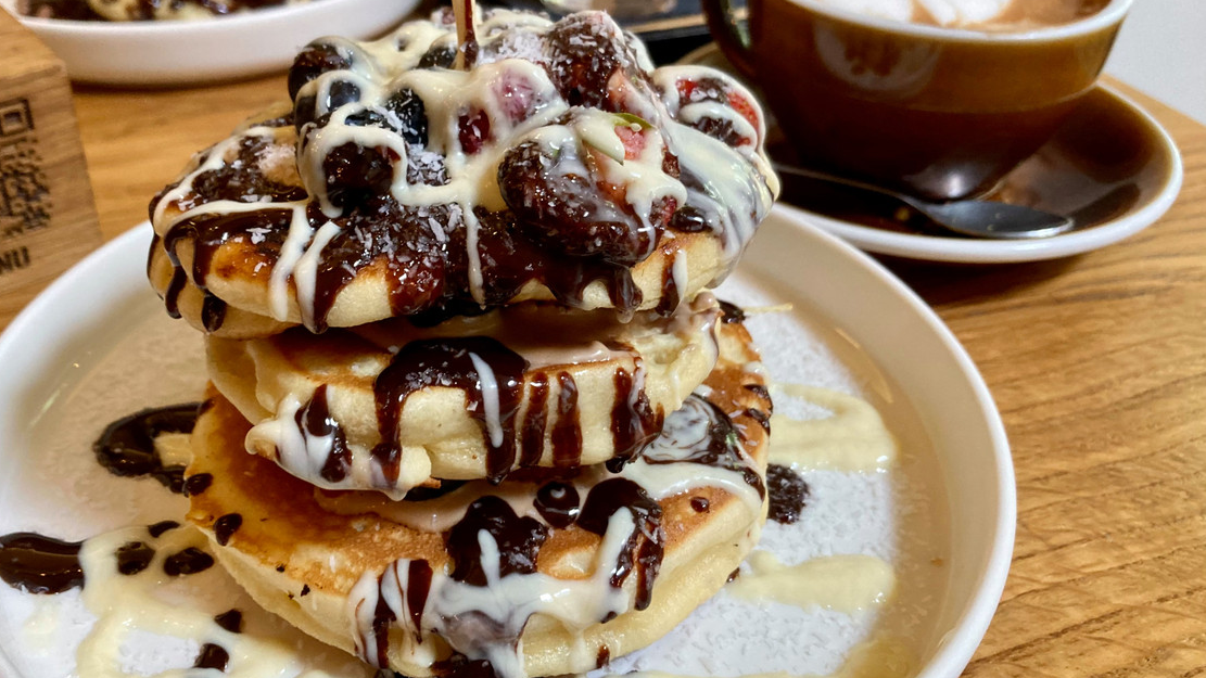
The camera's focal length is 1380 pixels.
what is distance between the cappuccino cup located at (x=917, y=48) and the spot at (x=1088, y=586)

approximately 154 millimeters

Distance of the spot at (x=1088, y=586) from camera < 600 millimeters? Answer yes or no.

yes

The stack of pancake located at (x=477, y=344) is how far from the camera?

approximately 272 millimeters

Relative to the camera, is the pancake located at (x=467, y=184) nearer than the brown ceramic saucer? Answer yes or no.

yes

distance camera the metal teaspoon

approximately 394 millimeters

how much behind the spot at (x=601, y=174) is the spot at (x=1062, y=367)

approximately 104 millimeters

